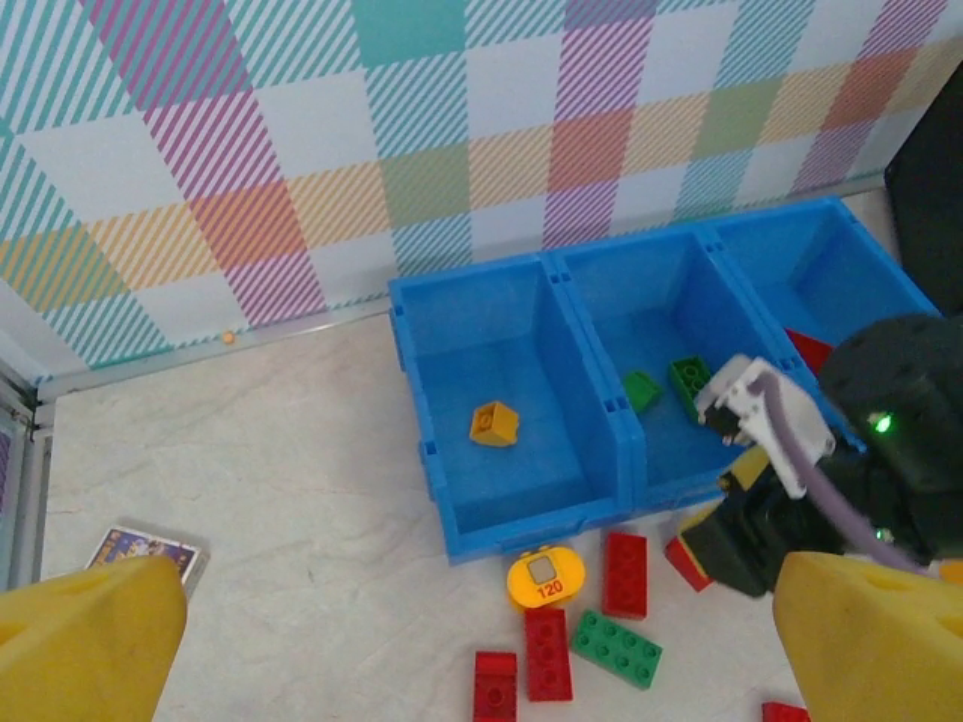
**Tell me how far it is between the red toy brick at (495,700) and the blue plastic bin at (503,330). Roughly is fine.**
The distance separating the red toy brick at (495,700) and the blue plastic bin at (503,330) is roughly 34 cm.

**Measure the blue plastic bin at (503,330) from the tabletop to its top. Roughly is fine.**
The blue plastic bin at (503,330) stands 11 cm high.

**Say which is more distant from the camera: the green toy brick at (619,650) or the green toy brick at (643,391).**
Of the pair the green toy brick at (619,650) and the green toy brick at (643,391), the one farther out is the green toy brick at (643,391).

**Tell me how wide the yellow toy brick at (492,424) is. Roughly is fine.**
The yellow toy brick at (492,424) is approximately 5 cm in width.

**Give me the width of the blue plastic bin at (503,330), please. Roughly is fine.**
The blue plastic bin at (503,330) is roughly 15 cm across.

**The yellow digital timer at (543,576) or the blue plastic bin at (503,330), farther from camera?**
Comparing the blue plastic bin at (503,330) and the yellow digital timer at (543,576), the more distant object is the blue plastic bin.

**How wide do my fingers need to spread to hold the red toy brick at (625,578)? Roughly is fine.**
The true width of the red toy brick at (625,578) is 4 cm.

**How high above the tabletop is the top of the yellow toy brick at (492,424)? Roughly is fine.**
Measured up from the tabletop, the highest point of the yellow toy brick at (492,424) is at 3 cm.

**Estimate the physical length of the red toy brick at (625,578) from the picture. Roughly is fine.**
The length of the red toy brick at (625,578) is about 7 cm.

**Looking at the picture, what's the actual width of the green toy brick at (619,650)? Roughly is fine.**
Edge to edge, the green toy brick at (619,650) spans 3 cm.

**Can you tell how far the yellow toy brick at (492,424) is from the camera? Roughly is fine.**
From the viewpoint of this photo, the yellow toy brick at (492,424) is 54 cm away.

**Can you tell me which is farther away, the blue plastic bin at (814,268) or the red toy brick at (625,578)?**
Of the blue plastic bin at (814,268) and the red toy brick at (625,578), the one with the larger depth is the blue plastic bin.

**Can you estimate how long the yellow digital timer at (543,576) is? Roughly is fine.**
The real-world length of the yellow digital timer at (543,576) comes to approximately 6 cm.

